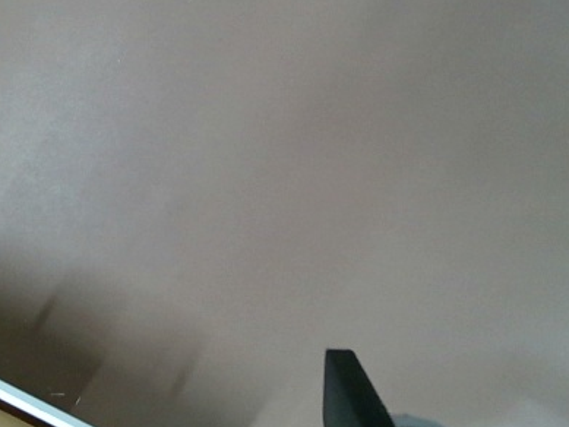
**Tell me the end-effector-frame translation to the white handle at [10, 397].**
left 15.3 cm / down 18.7 cm / forward 31.1 cm

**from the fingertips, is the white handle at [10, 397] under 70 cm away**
yes

